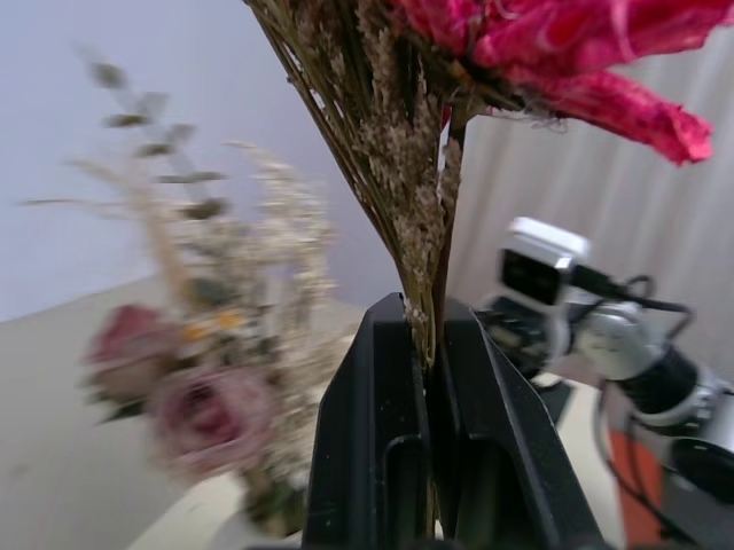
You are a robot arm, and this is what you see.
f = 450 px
Need depth of the spot at (648, 444) from the camera. Give it in cm. Leave out the unit. 40.7
How far is the spot at (725, 96) to the spot at (617, 336), in cm? Leave out the unit. 88.1
If I drew a straight line from the spot at (307, 87) to the spot at (707, 234), how long would it be, in cm? Leave out the unit. 115.8
What's the depth to the spot at (723, 187), in cm? Leave out the unit. 93.8
Next: the spot at (725, 96) or the spot at (391, 76), which is closer to the camera? spot at (391, 76)
